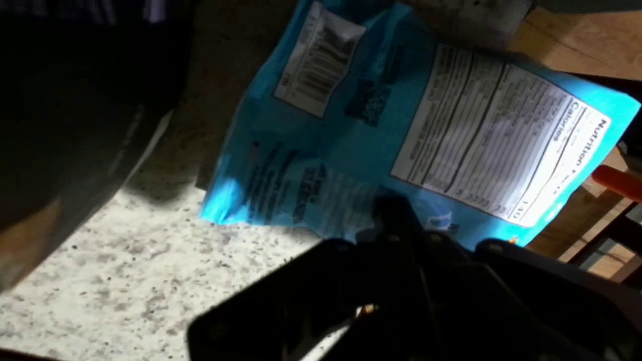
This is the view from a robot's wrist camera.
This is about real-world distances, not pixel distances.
From pixel column 115, row 318 to pixel column 619, row 304 it is 24.8 cm.
From the lens, pixel column 364, row 187 is about 16.0 cm away.
Along the camera's viewing axis, pixel column 172, row 132 is 18.9 cm out.
The camera sees pixel column 619, row 304 at a depth of 9.4 cm.
